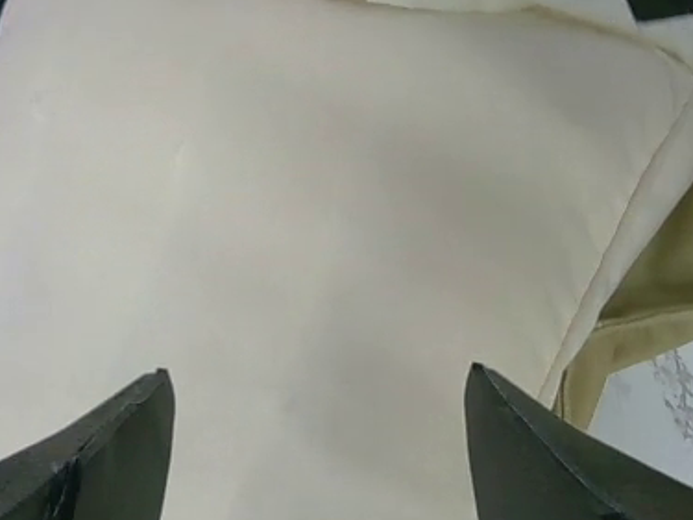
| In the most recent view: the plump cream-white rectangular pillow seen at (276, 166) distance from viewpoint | 25 cm |
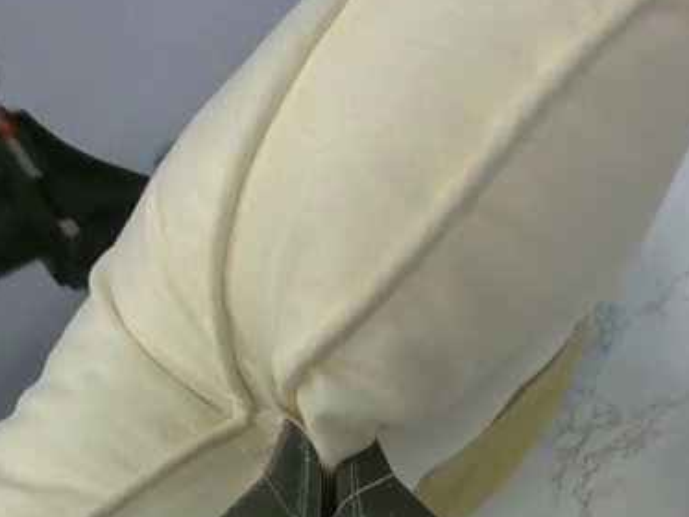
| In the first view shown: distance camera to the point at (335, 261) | 24 cm |
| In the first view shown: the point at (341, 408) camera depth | 23 cm |
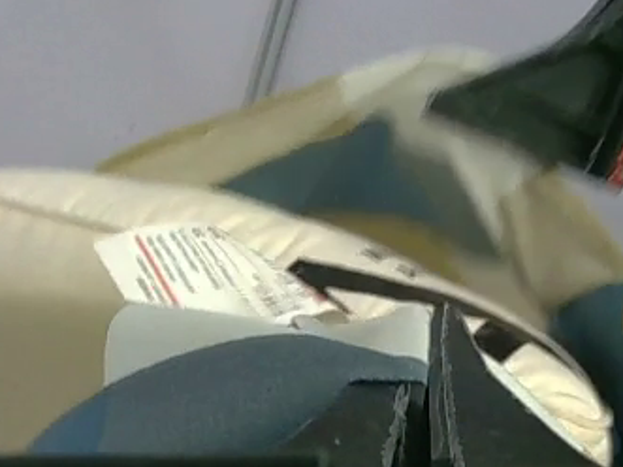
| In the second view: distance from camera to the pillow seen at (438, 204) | 12 cm |
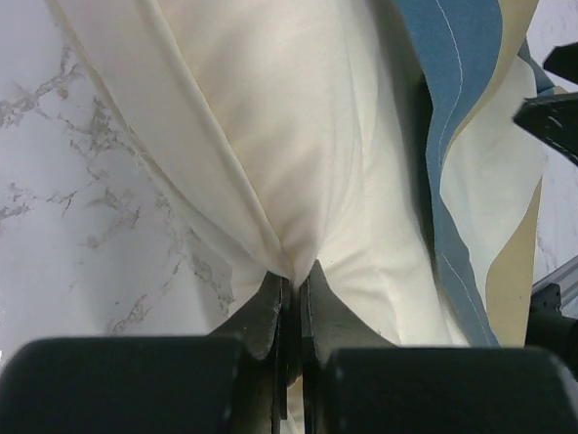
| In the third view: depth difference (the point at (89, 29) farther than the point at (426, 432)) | 79 cm |
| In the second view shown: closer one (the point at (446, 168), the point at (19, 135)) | the point at (446, 168) |
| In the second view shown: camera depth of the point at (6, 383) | 80 cm |
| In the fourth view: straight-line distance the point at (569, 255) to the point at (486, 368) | 71 cm |
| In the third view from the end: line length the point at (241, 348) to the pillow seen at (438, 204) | 5 cm |
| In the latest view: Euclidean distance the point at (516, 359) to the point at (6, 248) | 25 cm |
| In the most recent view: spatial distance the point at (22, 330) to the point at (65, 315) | 2 cm |
